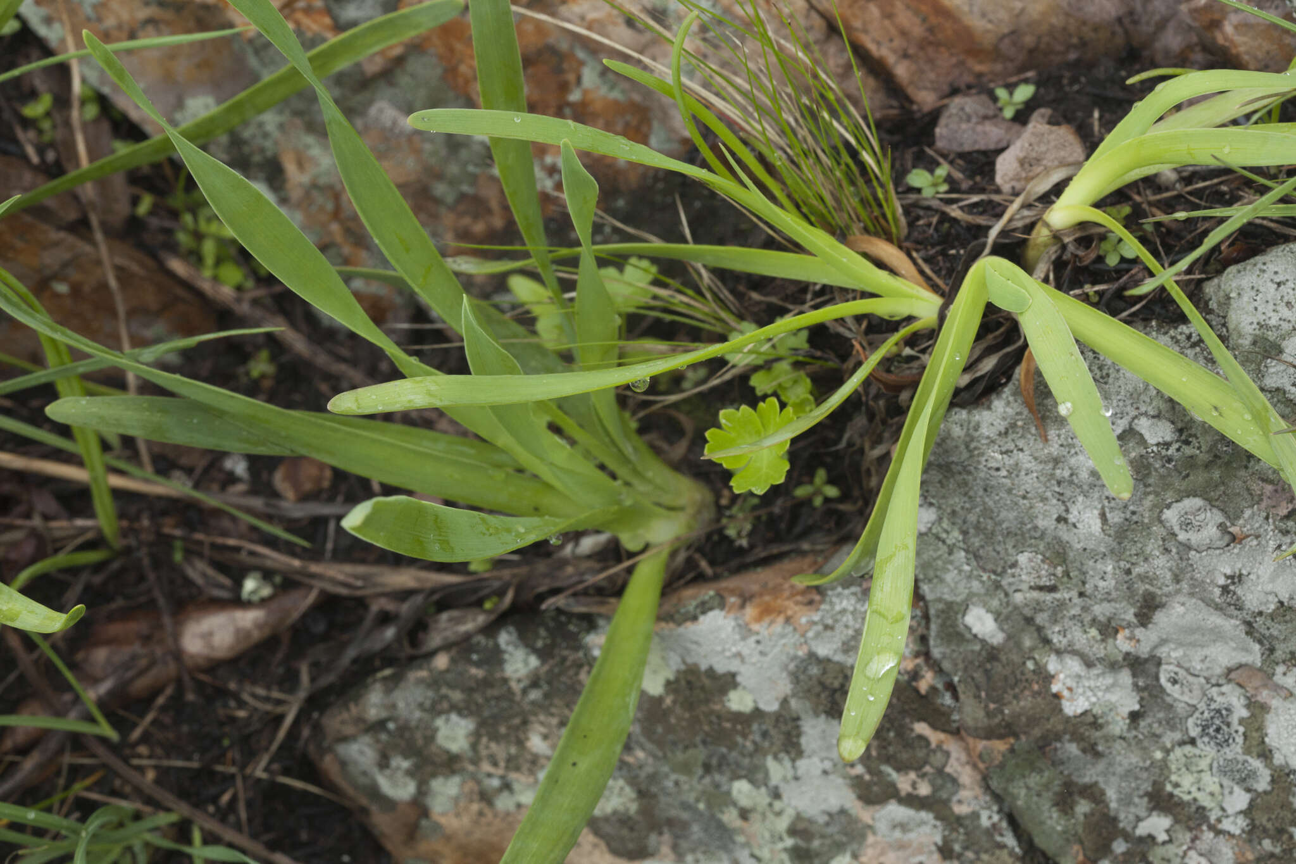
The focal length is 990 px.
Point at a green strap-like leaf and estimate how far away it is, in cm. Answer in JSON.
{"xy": [258, 221], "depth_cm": 21.8}
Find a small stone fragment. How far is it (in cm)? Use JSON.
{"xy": [1036, 153], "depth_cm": 27.3}
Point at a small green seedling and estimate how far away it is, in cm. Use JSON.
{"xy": [749, 433], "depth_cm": 26.3}
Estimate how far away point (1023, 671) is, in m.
0.257
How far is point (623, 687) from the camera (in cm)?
26.0
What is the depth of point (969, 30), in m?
0.290
